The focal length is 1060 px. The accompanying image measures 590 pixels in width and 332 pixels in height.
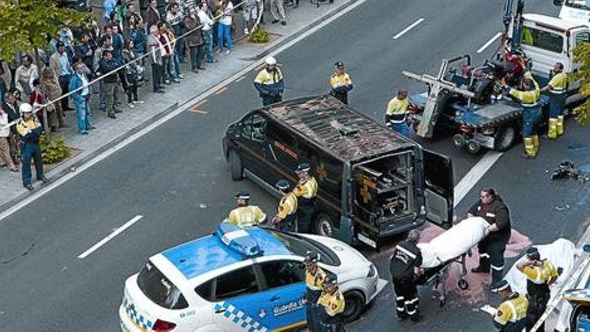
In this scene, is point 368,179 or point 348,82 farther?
point 348,82

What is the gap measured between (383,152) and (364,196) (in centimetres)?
77

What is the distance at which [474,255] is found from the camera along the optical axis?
1709cm

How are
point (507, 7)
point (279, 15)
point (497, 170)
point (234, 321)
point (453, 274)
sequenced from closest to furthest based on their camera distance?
1. point (234, 321)
2. point (453, 274)
3. point (497, 170)
4. point (507, 7)
5. point (279, 15)

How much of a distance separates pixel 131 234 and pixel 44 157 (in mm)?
3910

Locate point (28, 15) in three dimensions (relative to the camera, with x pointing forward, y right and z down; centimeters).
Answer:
(2053, -517, -292)

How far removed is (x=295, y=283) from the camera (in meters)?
14.6

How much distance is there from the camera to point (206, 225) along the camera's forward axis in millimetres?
18766

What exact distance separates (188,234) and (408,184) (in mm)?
4049

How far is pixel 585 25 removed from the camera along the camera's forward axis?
76.8 ft

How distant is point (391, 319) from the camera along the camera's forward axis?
15.6 m

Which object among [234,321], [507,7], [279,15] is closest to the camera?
[234,321]

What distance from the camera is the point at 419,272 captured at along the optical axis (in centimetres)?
1519

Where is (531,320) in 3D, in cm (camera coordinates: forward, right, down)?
(1409, 315, 206)

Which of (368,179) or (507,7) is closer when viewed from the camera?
(368,179)

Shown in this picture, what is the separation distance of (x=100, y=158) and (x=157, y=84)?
381cm

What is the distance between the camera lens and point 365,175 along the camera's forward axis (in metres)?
16.7

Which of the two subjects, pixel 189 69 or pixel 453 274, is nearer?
pixel 453 274

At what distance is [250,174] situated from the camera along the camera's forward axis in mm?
19969

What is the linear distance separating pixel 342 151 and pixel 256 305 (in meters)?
3.82

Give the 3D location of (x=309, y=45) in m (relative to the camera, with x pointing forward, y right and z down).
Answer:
(28.38, 0.40, -3.24)

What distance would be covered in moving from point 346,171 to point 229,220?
2.00 metres

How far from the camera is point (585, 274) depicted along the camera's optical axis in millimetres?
14133
